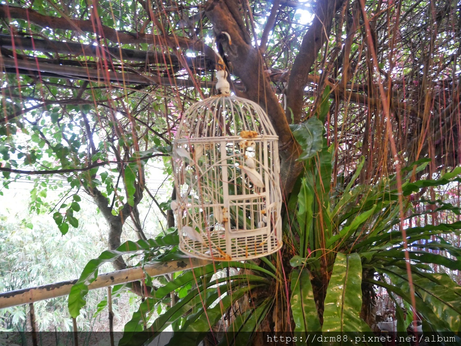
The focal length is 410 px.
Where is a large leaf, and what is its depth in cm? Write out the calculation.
Location: (106, 258)
Endpoints: (69, 295), (176, 233)
Size in the image = √((176 - 69)² + (295 - 233)²) = 124 px
True size ≈ 34.1 cm
Distance from the camera = focal length × true size / size in the image = 410 × 34.1 / 124 = 112.8 cm
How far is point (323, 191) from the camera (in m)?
1.25
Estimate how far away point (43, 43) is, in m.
1.33
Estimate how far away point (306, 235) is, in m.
1.27
